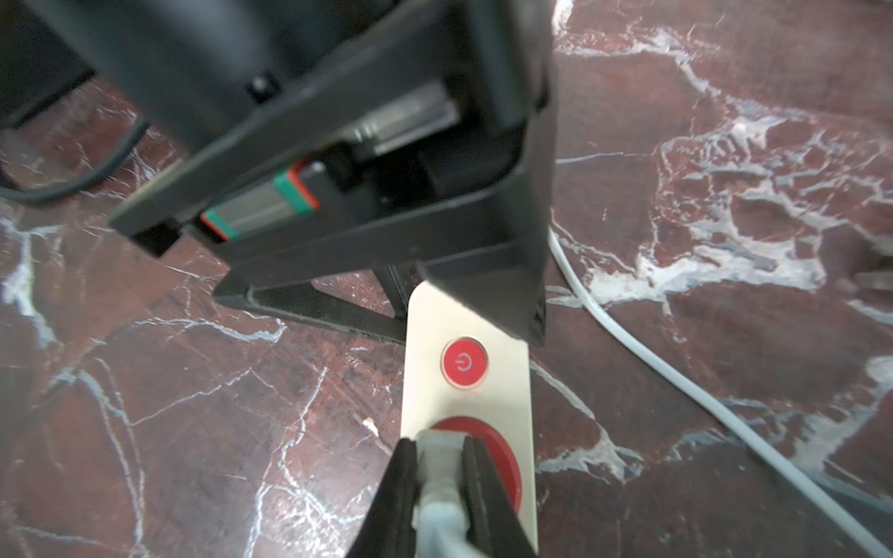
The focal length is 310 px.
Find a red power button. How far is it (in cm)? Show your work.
Location: (464, 362)
Edge pixels: (443, 373), (486, 353)
Size in pixels = sqrt((486 - 443)^2 + (373 - 353)^2) = 47 px
Real size: about 1.7 cm
Distance from the camera = focal length * real size / size in pixels = 310 * 1.7 / 47 = 11.2 cm
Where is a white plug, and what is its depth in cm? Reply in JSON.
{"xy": [437, 459], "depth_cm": 8.3}
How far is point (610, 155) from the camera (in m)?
0.163
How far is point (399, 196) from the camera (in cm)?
5.2
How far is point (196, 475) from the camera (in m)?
0.147
